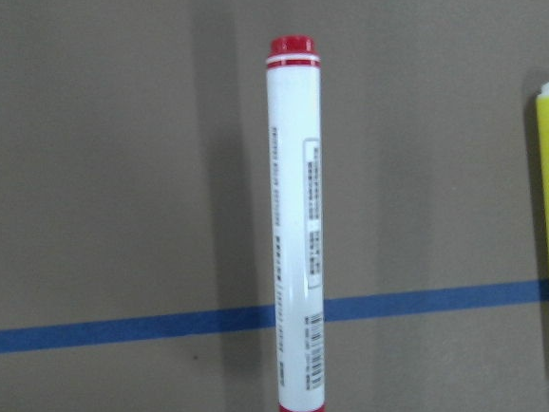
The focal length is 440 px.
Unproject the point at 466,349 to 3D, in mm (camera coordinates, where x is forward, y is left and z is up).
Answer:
(194, -84, -63)

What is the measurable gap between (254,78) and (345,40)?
0.040 m

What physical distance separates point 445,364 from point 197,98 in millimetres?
156

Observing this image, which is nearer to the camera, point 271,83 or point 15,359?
point 271,83

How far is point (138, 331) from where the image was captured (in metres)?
0.186

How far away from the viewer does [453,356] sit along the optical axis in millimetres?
194

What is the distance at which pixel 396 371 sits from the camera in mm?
192

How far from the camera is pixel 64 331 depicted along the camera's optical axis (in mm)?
184

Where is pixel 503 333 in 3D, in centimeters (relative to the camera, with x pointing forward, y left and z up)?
(19.4, -10.1, -5.6)

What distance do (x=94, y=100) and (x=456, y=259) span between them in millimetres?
164

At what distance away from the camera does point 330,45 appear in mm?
178

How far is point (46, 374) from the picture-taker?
0.185 meters

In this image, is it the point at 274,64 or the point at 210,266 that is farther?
the point at 210,266

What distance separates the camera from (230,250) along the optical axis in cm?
18.5

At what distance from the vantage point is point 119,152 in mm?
179

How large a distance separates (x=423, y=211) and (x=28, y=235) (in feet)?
0.538

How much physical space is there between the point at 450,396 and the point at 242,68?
16.7cm

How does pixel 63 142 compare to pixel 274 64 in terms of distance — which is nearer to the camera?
pixel 274 64

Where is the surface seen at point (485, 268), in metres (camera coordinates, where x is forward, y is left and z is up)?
(0.191, -0.091, -0.027)

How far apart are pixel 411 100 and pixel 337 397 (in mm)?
130

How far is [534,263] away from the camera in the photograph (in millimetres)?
192
